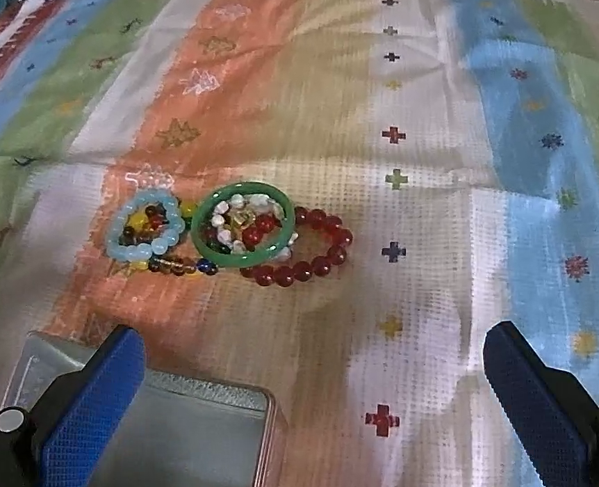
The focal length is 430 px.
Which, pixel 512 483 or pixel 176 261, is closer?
pixel 512 483

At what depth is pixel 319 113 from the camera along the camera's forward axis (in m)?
0.356

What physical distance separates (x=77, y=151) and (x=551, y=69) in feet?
1.631

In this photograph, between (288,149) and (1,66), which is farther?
(1,66)

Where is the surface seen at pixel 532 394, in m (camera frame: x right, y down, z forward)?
(0.051, 0.034, 0.081)

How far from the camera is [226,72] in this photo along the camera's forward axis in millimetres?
401

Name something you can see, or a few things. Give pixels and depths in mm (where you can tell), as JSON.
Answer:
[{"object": "open rectangular silver metal tin", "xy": [183, 476], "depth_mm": 212}, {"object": "dark red beaded bracelet", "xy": [315, 250]}, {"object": "pale blue beaded bracelet", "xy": [147, 223]}, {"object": "smooth green bangle", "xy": [247, 227]}, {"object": "striped woven cloth", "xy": [552, 191], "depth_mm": 293}]

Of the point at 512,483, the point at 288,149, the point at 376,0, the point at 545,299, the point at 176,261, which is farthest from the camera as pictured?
the point at 376,0

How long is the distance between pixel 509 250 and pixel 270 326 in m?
0.171

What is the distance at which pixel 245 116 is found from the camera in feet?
1.187

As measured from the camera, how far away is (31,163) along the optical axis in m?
0.341

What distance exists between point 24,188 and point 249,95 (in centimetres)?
22.7

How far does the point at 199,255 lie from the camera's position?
0.298 m

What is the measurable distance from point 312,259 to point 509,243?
14.1 centimetres

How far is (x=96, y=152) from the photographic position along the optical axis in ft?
1.152

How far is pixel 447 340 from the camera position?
0.809 ft

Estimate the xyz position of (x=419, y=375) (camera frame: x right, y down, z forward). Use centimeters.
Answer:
(6.9, 7.8, 23.6)

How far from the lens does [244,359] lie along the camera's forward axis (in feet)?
0.837
